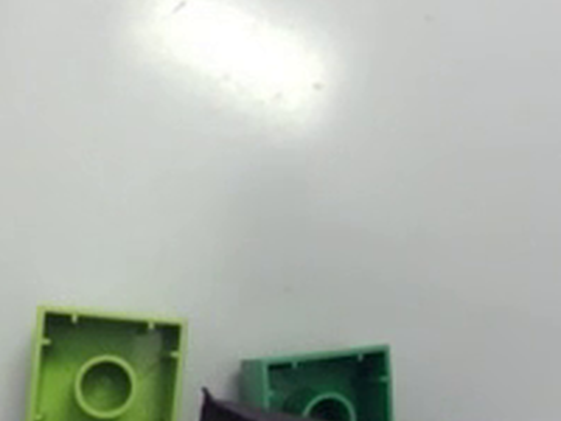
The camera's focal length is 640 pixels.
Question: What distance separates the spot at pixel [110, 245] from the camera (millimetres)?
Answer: 152 mm.

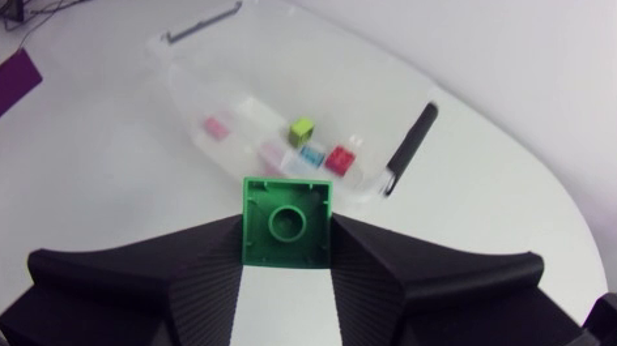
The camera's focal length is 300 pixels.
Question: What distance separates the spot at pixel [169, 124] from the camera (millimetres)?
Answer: 421 mm.

